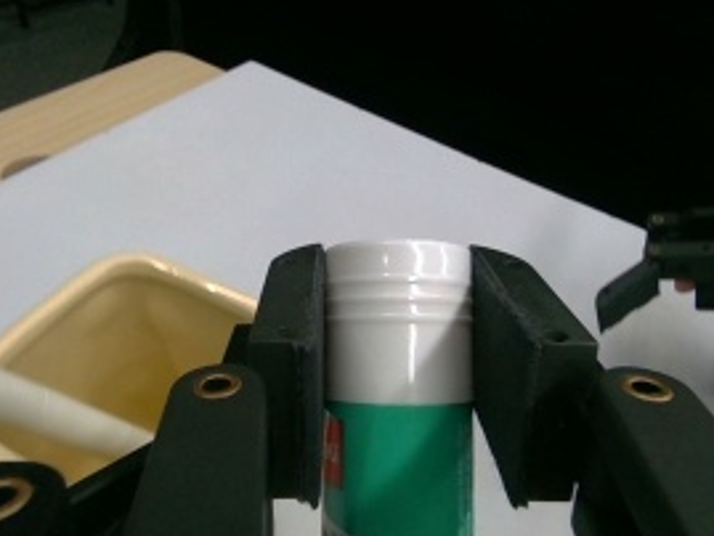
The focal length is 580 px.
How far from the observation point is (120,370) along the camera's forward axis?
216mm

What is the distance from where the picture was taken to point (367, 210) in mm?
433

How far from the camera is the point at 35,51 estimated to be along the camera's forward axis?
1824 mm

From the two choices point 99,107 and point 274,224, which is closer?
point 274,224

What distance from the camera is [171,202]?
38.8cm

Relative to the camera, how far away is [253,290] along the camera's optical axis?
1.141 feet

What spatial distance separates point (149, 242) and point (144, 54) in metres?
1.254

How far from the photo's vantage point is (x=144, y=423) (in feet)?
0.795

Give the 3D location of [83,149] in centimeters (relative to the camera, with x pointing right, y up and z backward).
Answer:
(-19.6, 8.5, -40.7)

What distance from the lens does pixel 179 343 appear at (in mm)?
212

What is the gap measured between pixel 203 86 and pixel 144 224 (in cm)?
20.0

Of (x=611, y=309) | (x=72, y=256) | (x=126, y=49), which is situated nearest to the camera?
(x=611, y=309)

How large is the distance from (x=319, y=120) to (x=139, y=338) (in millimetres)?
344

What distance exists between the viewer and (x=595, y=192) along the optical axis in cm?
114.7

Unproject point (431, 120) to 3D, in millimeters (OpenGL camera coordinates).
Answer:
(160, 319, -1245)

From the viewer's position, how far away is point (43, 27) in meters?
1.951

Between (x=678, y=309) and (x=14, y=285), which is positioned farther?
(x=678, y=309)

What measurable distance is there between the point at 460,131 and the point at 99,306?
1120mm

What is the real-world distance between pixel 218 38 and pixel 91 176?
3.781ft

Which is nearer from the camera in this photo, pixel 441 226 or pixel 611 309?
pixel 611 309

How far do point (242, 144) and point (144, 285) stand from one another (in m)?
0.285

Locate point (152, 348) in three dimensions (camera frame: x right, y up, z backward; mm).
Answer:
(-78, -31, -218)

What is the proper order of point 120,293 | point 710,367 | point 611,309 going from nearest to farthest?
point 120,293 → point 611,309 → point 710,367
